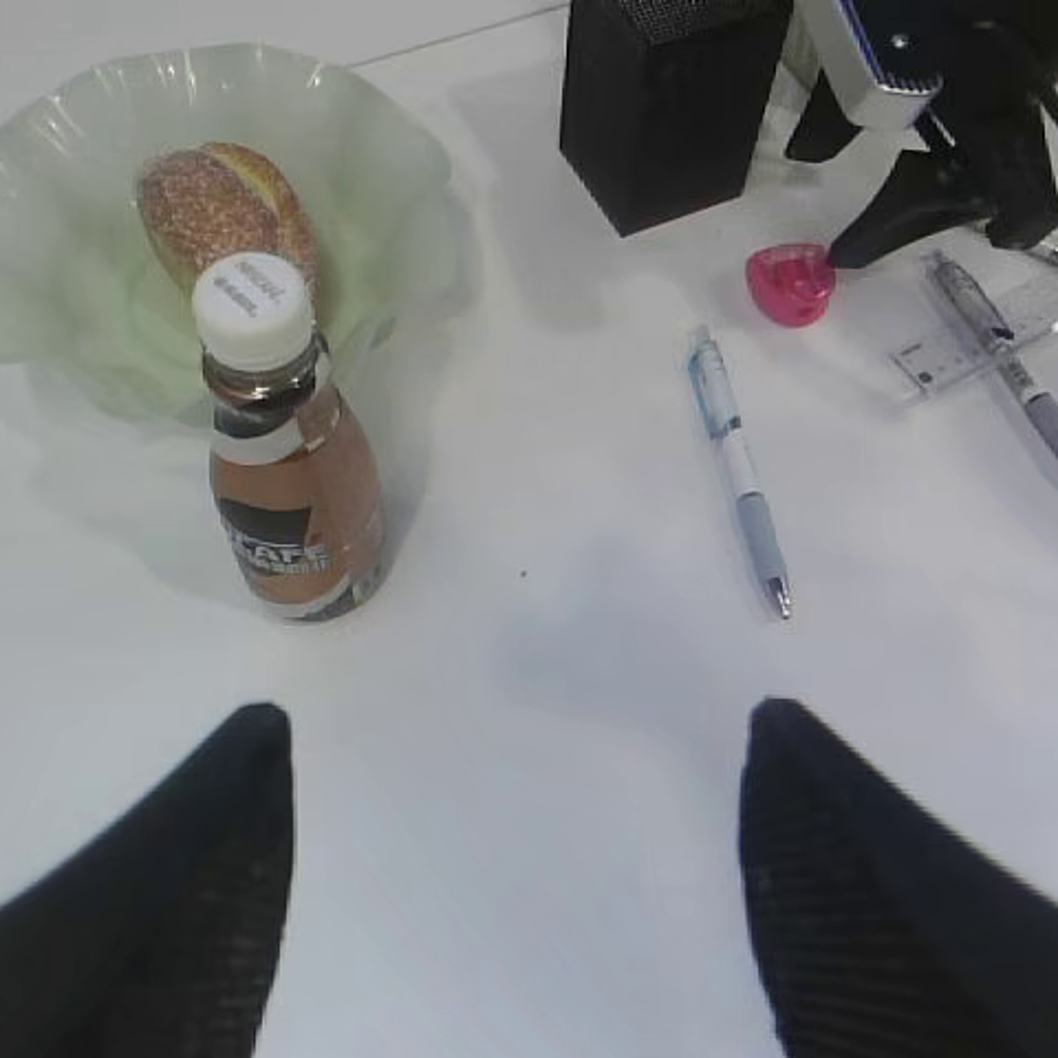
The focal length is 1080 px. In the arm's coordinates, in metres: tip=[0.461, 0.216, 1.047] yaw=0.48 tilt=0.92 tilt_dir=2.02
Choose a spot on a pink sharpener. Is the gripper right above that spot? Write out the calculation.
Pink sharpener: pixel (787, 276)
Spot straight below the gripper: (467, 1030)
Offset right in the picture ~ 0.141 m
Offset up in the picture ~ 0.317 m
Picture right, in the arm's axes = (cos(yaw), sin(yaw)) = (cos(0.48), sin(0.48)) = (0.887, 0.462)
Picture up, in the arm's axes = (-sin(yaw), cos(yaw)) = (-0.462, 0.887)
Move = offset right * picture right + offset up * picture up = 0.141 * (0.887, 0.462) + 0.317 * (-0.462, 0.887) = (-0.021, 0.346) m
Goal = tip + move = (0.461, 0.216) + (-0.021, 0.346) = (0.440, 0.562) m
Distance to move = sqrt((-0.021)**2 + 0.346**2) = 0.347 m
Lined up (within 0.02 m)? 0.347 >= 0.02, so no
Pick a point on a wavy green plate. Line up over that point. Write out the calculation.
Wavy green plate: pixel (62, 285)
Spot straight below the gripper: (467, 1030)
Offset right in the picture ~ -0.191 m
Offset up in the picture ~ 0.300 m
Picture right, in the arm's axes = (cos(yaw), sin(yaw)) = (cos(0.48), sin(0.48)) = (0.887, 0.462)
Picture up, in the arm's axes = (-sin(yaw), cos(yaw)) = (-0.462, 0.887)
Move = offset right * picture right + offset up * picture up = -0.191 * (0.887, 0.462) + 0.300 * (-0.462, 0.887) = (-0.308, 0.178) m
Goal = tip + move = (0.461, 0.216) + (-0.308, 0.178) = (0.153, 0.394) m
Distance to move = sqrt((-0.308)**2 + 0.178**2) = 0.356 m
Lined up before the move (within 0.02 m)? 0.356 >= 0.02, so no
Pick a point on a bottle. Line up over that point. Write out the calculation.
Bottle: pixel (292, 457)
Spot straight below the gripper: (467, 1030)
Offset right in the picture ~ -0.062 m
Offset up in the picture ~ 0.150 m
Picture right, in the arm's axes = (cos(yaw), sin(yaw)) = (cos(0.48), sin(0.48)) = (0.887, 0.462)
Picture up, in the arm's axes = (-sin(yaw), cos(yaw)) = (-0.462, 0.887)
Move = offset right * picture right + offset up * picture up = -0.062 * (0.887, 0.462) + 0.150 * (-0.462, 0.887) = (-0.124, 0.104) m
Goal = tip + move = (0.461, 0.216) + (-0.124, 0.104) = (0.337, 0.320) m
Distance to move = sqrt((-0.124)**2 + 0.104**2) = 0.162 m
Lined up before the move (within 0.02 m)? 0.162 >= 0.02, so no
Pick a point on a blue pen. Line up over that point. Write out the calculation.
Blue pen: pixel (708, 369)
Spot straight below the gripper: (467, 1030)
Offset right in the picture ~ 0.101 m
Offset up in the picture ~ 0.267 m
Picture right, in the arm's axes = (cos(yaw), sin(yaw)) = (cos(0.48), sin(0.48)) = (0.887, 0.462)
Picture up, in the arm's axes = (-sin(yaw), cos(yaw)) = (-0.462, 0.887)
Move = offset right * picture right + offset up * picture up = 0.101 * (0.887, 0.462) + 0.267 * (-0.462, 0.887) = (-0.034, 0.283) m
Goal = tip + move = (0.461, 0.216) + (-0.034, 0.283) = (0.427, 0.499) m
Distance to move = sqrt((-0.034)**2 + 0.283**2) = 0.285 m
Lined up before the move (within 0.02 m)? 0.285 >= 0.02, so no
